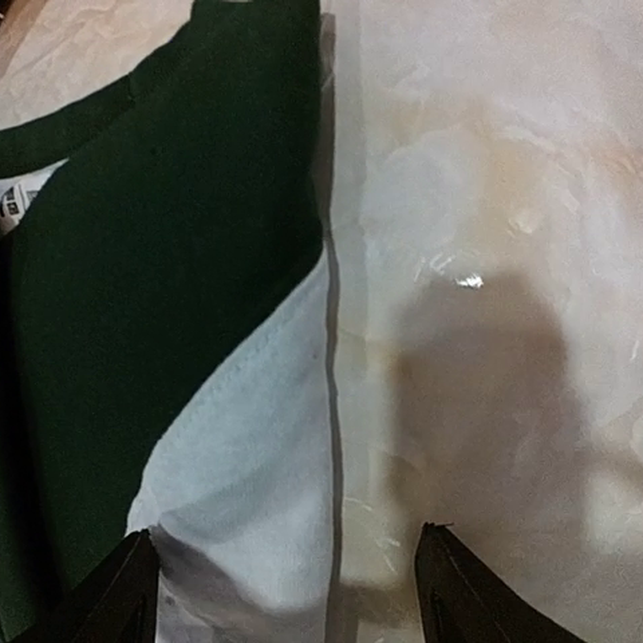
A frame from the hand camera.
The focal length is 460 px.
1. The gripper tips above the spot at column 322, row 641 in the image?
yes
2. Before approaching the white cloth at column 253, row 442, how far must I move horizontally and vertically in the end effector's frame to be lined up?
left 1 cm; up 3 cm
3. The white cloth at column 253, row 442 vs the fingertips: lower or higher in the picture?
higher
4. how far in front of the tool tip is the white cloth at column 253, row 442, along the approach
1 cm
